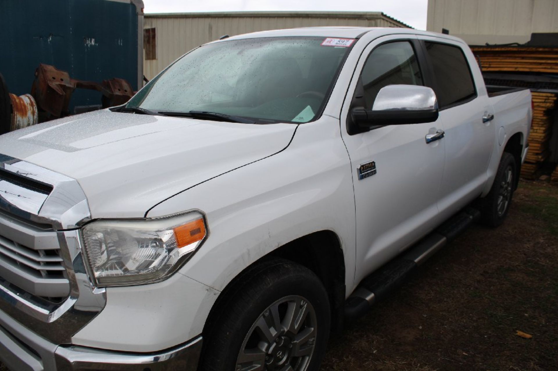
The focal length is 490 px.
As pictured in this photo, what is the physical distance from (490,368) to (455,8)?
812cm

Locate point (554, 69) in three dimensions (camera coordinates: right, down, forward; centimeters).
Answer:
(408, -172, 722)

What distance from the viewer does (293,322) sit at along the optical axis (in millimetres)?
2111

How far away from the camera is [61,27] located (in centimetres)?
625

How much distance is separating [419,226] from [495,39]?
7175 millimetres

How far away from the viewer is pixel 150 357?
159 centimetres

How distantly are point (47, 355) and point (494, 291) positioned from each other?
3100 mm

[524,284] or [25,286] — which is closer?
[25,286]

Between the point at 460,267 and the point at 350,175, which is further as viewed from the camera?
the point at 460,267

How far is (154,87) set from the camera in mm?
3203

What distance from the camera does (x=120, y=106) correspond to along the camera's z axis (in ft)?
10.2

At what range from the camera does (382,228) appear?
105 inches

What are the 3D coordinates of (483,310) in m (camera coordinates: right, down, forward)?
(1.40, 0.85, 3.33)

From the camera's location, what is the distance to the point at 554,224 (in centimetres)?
524

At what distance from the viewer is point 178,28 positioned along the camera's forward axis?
13.3m

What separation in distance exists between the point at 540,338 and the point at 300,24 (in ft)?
33.0

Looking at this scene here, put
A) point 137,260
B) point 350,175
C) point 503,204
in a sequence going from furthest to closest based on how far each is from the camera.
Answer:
point 503,204
point 350,175
point 137,260

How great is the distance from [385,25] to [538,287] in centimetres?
871

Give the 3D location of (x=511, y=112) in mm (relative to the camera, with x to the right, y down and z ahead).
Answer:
(2166, -681, 4539)

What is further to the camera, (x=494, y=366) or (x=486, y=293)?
(x=486, y=293)

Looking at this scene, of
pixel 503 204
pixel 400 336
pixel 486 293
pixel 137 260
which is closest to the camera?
pixel 137 260

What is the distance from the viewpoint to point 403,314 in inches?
129

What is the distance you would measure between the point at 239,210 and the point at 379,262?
1228mm
